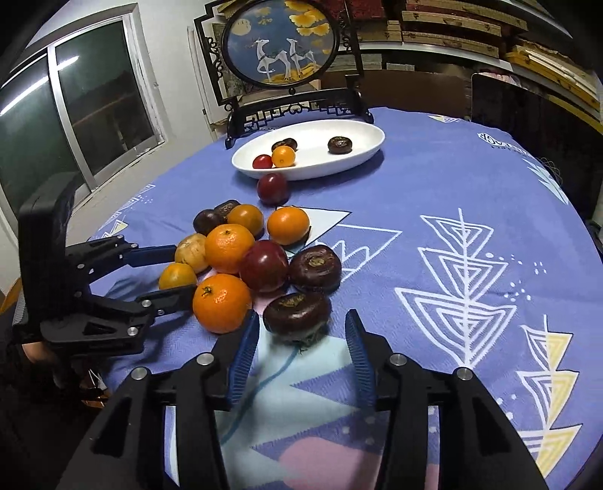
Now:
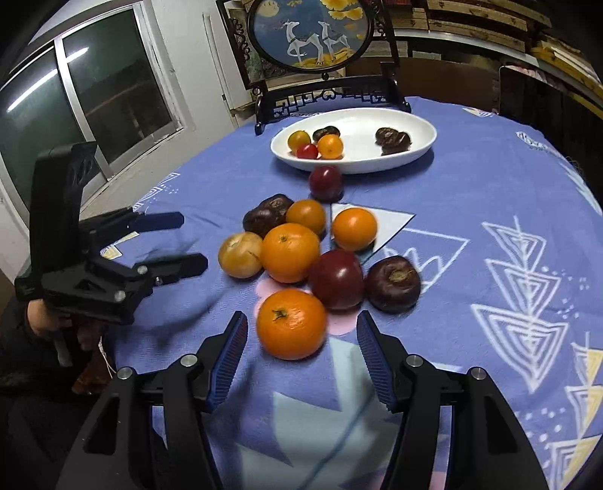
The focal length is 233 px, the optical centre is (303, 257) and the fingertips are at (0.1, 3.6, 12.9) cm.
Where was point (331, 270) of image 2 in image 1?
[254, 257]
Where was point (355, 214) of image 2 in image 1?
[288, 212]
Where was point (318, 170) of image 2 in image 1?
[265, 177]
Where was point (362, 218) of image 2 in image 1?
[293, 215]
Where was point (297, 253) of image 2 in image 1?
[232, 247]
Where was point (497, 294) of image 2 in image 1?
[428, 278]
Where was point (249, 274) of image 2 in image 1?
[199, 270]
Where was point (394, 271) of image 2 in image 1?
[313, 257]
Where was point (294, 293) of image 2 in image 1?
[223, 278]
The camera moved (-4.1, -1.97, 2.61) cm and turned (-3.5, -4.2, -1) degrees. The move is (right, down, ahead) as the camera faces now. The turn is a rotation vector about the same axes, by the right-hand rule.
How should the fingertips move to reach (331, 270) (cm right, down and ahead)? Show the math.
Match in image 1: (254, 257)
Lens distortion: small
With the camera's turn undone = (254, 257) rotated by (3.5, 4.2, 1) degrees = (272, 242)
Disparity in x = 272 - 331 = -59 px
Pixels from centre = 272 - 303 = -31 px
Depth = (focal length * move right - pixels from centre * move ahead) / disparity = (233 * (-4.1) - (-31) * 2.61) / (-59) = (-955.3 - (-80.91)) / (-59) = -874.39 / (-59) = 14.8 cm
Right of the camera = (x - centre x) * depth / focal length = (331 - 303) * 14.8 / 233 = 1.8 cm
Down from the camera = (y - centre y) * depth / focal length = (270 - 257) * 14.8 / 233 = 0.8 cm
Offset = (right, down, depth) - fingertips = (1.8, 0.8, 14.8) - (0.1, 3.6, 12.9) = (1.7, -2.8, 1.9) cm
Between the fingers? no
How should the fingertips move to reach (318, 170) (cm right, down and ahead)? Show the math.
Match in image 1: (265, 177)
Lens distortion: too large to triangulate
Estimated depth ≈ 23.8 cm
Right of the camera ≈ 1.6 cm
Down from the camera ≈ -9.4 cm
Offset = (right, down, depth) - fingertips = (1.6, -9.4, 23.8) - (0.1, 3.6, 12.9) = (1.5, -13.0, 10.9) cm
Between the fingers? no
